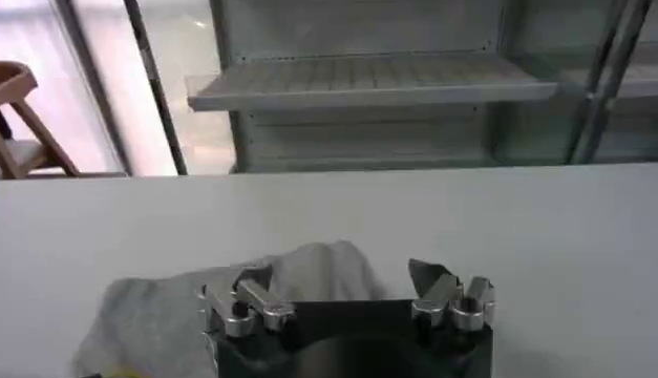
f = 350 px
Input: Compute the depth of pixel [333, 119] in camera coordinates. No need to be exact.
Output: Roughly 1.2 m from the viewpoint.
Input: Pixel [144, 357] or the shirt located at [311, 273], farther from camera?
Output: It's the shirt located at [311, 273].
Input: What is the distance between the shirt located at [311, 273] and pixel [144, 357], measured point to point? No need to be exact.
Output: roughly 0.1 m
